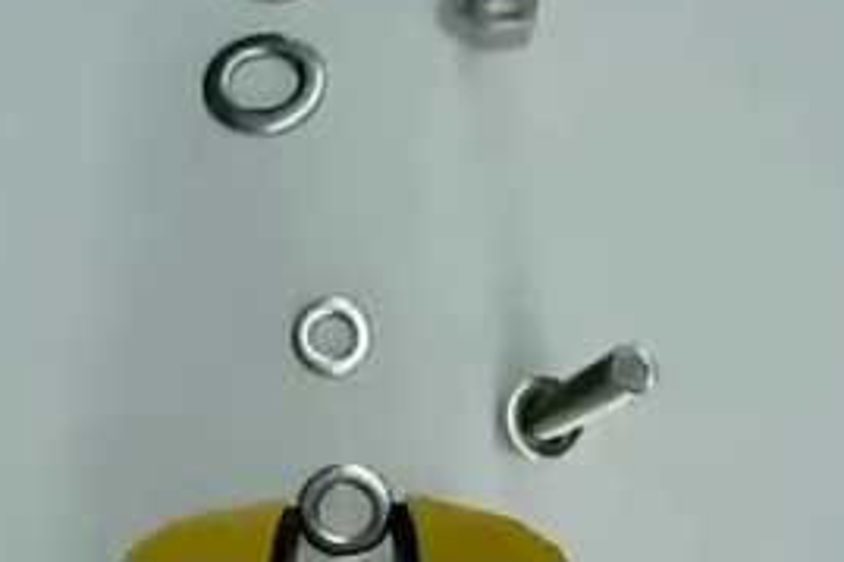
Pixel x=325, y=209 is 0.0 centimetres above the table.
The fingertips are 2.0 centimetres off the table.
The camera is 16.0 centimetres above the table.
